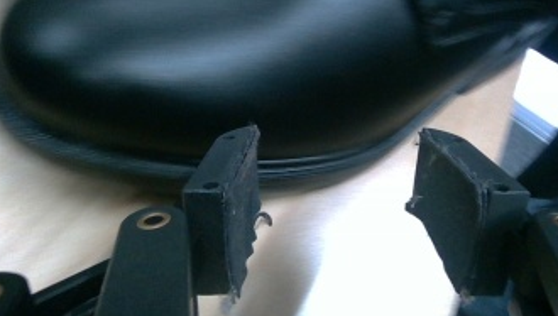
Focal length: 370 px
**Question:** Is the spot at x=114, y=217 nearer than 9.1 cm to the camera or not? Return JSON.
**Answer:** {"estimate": false}

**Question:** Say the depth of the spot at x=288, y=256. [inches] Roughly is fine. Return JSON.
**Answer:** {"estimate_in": 5}

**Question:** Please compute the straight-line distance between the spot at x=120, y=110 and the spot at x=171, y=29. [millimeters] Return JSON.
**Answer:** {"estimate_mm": 30}

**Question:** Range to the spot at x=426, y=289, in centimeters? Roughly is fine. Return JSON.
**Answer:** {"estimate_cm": 14}

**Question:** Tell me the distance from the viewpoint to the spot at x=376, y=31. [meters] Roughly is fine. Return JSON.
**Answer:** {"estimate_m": 0.13}

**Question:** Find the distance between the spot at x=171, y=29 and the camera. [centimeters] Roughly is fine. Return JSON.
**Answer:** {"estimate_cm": 12}

